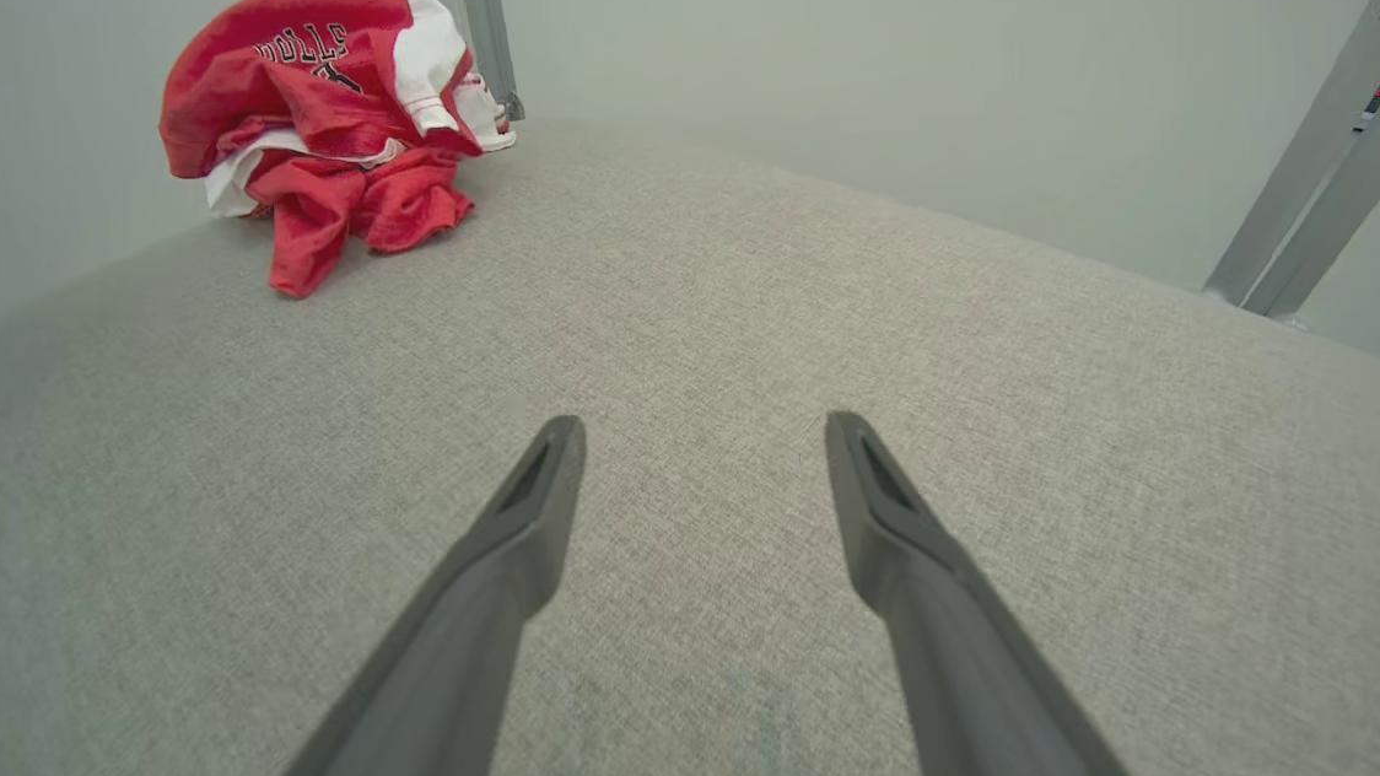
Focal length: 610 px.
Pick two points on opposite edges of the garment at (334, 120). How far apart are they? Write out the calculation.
Real span ≈ 16.7 cm
Opposite edges: (207, 187), (471, 50)
Span in the image = sqrt((471 - 207)^2 + (187 - 50)^2) = 297 px
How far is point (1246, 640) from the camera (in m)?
0.158
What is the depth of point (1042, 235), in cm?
60.6
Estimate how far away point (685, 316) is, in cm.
27.2
